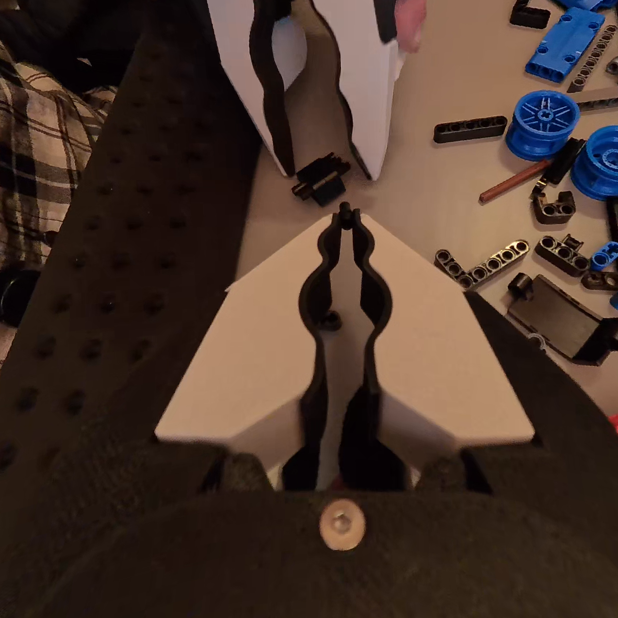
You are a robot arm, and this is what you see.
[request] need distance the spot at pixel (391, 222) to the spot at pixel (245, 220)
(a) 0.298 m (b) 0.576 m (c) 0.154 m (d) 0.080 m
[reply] d
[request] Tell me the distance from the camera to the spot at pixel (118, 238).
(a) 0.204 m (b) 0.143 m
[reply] a
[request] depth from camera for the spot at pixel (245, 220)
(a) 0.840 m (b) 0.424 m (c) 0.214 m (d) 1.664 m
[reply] c
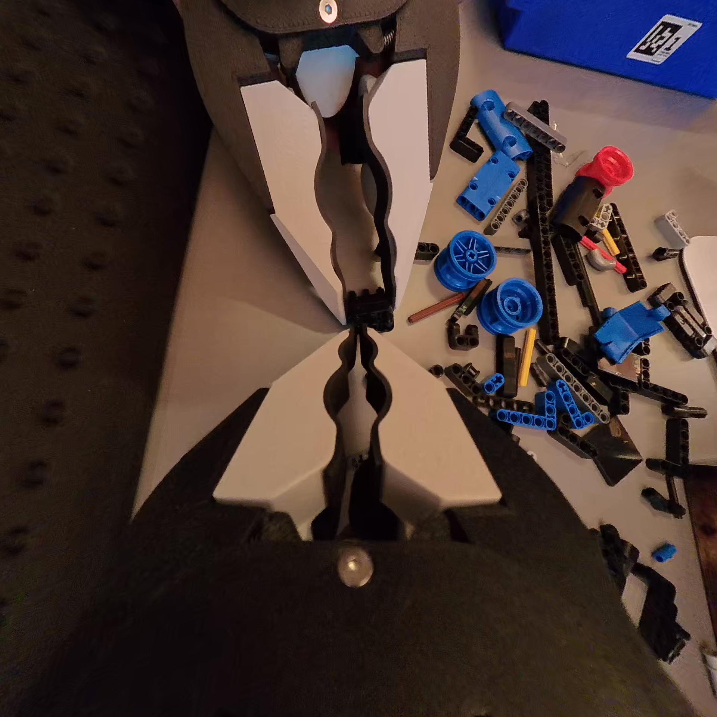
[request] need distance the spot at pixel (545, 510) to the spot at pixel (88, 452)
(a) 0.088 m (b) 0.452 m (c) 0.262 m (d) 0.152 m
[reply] d
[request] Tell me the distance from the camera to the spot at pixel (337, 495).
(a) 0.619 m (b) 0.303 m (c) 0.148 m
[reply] c
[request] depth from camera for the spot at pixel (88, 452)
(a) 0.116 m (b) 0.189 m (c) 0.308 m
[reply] a
